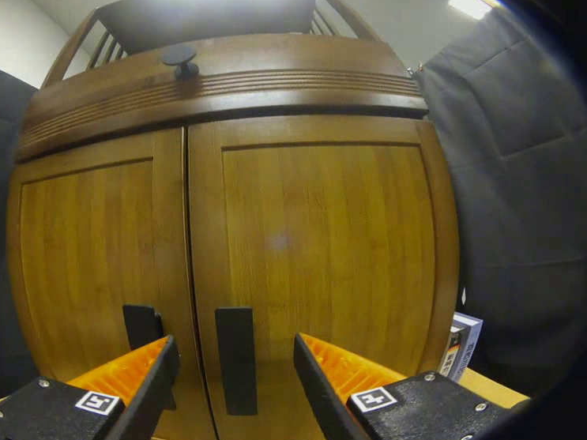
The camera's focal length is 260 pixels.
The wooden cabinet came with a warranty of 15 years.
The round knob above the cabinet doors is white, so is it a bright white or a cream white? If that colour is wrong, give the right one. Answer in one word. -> Black
Along the viewing direction, how far away is the surface at (268, 293) in cm? No need to be exact. -> 22
Please give distance of the wooden shoe cabinet @ (234, 194) from the black knob @ (181, 58). Measure in cm. No need to be exact. -> 19
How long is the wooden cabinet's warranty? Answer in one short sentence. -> The wooden cabinet's warranty is 15 years.
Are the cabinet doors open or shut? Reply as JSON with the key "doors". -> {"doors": "shut"}
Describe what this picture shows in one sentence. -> A gripper with orange-lined fingers faces a brown wooden cabinet, with fabric hanging beside it and some books at the right.
How far from the camera would you say the black knob @ (181, 58) is in cm? No need to be exact. -> 20
